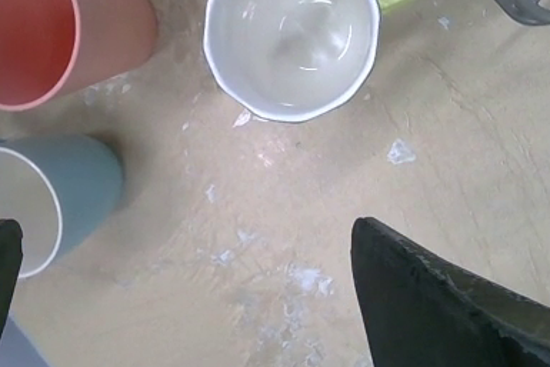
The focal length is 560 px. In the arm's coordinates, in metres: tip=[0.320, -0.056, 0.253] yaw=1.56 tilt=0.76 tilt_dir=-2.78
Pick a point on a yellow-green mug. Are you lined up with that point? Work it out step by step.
Yellow-green mug: at (292, 10)
Spot straight below the gripper: (317, 128)
Offset right in the image ≈ -0.018 m
Offset up in the image ≈ 0.077 m
Image right, in the arm's axes = (cos(yaw), sin(yaw)) = (cos(1.56), sin(1.56)) = (0.011, 1.000)
Image up, in the arm's axes = (-sin(yaw), cos(yaw)) = (-1.000, 0.011)
Move = offset right × image right + offset up × image up = -0.018 × (0.011, 1.000) + 0.077 × (-1.000, 0.011) = (-0.077, -0.017) m
Goal = tip + move = (0.320, -0.056) + (-0.077, -0.017) = (0.243, -0.073) m
Distance to move = √((-0.077)² + (-0.017)²) = 0.079 m
Lined up (within 0.02 m)? 0.079 ≥ 0.02, so no
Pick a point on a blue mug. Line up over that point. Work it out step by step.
Blue mug: at (55, 184)
Spot straight below the gripper: (317, 128)
Offset right in the image ≈ -0.136 m
Offset up in the image ≈ -0.027 m
Image right, in the arm's axes = (cos(yaw), sin(yaw)) = (cos(1.56), sin(1.56)) = (0.011, 1.000)
Image up, in the arm's axes = (-sin(yaw), cos(yaw)) = (-1.000, 0.011)
Move = offset right × image right + offset up × image up = -0.136 × (0.011, 1.000) + (-0.027) × (-1.000, 0.011) = (0.026, -0.136) m
Goal = tip + move = (0.320, -0.056) + (0.026, -0.136) = (0.346, -0.192) m
Distance to move = √(0.026² + (-0.136)²) = 0.138 m
Lined up before moving (within 0.02 m)? 0.138 ≥ 0.02, so no
